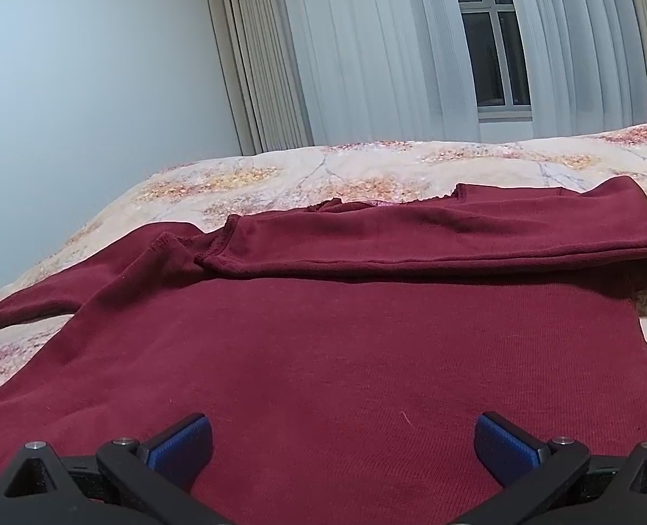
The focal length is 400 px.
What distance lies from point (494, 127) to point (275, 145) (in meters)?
1.524

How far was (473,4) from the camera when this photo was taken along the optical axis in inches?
106.84

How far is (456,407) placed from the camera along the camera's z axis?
150mm

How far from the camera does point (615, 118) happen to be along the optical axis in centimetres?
204.6

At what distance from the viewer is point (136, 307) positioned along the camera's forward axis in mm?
296

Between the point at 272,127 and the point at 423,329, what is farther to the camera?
the point at 272,127

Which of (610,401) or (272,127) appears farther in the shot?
(272,127)

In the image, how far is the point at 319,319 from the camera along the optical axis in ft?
0.773

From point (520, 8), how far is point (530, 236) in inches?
103.74

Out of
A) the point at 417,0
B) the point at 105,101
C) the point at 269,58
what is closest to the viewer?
the point at 105,101

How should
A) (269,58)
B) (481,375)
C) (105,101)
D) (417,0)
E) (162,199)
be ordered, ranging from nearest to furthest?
(481,375) → (162,199) → (105,101) → (417,0) → (269,58)

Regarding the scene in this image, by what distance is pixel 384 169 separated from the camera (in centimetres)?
59.4

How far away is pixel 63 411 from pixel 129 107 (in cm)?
214.5

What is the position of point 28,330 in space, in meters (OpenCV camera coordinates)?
(-0.288, 0.054, 0.313)

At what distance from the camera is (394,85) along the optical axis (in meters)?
2.500

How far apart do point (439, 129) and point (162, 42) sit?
1.855m

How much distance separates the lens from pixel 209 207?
0.591m

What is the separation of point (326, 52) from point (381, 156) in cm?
227.6

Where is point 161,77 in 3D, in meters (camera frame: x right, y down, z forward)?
(-0.965, -1.133, 2.115)

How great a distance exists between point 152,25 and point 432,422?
2.644m

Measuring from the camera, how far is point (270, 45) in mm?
2573

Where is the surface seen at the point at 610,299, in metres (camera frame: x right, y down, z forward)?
(0.166, 0.016, 0.193)

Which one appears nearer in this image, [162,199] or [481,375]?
[481,375]
